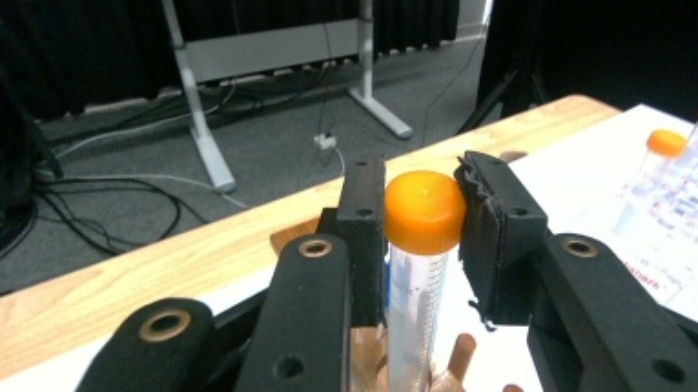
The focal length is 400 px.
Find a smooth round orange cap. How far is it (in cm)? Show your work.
Pixel: (425, 206)
Endpoints: (424, 172), (424, 254)
Apparent span = 254 - 172 = 82 px
True span ≈ 1.9 cm
Distance = focal length × true span / apparent span = 400 × 1.9 / 82 = 9.3 cm
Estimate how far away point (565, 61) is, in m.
1.36
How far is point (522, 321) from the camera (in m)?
0.08
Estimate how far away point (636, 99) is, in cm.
113.7
